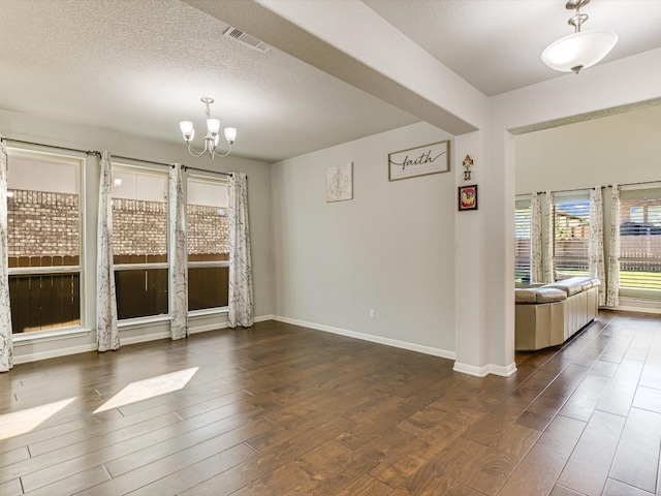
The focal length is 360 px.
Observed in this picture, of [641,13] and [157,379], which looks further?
[157,379]

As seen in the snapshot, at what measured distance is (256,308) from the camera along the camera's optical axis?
6.20m

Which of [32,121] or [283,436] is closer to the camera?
[283,436]

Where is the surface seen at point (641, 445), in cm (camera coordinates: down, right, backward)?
(125, 196, -225)

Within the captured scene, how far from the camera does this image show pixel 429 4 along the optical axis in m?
2.19

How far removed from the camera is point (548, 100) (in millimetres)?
3178

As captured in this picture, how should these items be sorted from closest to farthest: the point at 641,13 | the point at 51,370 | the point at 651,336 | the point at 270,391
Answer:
the point at 641,13 < the point at 270,391 < the point at 51,370 < the point at 651,336

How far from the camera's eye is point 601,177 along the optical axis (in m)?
7.13

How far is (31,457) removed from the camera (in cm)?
221

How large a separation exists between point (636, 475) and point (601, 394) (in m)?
1.25

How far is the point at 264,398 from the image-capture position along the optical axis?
304cm

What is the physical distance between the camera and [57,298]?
14.6 feet

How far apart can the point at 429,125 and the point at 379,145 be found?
75 cm

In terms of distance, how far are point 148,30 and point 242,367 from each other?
312 cm

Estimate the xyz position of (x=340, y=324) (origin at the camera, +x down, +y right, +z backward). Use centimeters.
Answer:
(114, 15, -531)

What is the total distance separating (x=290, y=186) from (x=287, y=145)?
951 mm

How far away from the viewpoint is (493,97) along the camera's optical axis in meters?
3.54

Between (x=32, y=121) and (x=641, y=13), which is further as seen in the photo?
(x=32, y=121)

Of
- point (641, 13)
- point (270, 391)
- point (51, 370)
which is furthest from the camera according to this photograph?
point (51, 370)

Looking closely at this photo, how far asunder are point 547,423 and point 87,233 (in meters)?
5.24

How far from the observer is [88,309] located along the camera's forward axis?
14.9ft

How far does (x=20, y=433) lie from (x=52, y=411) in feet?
1.07

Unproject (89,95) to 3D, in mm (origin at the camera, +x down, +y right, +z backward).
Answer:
(-1483, -2348, -3479)
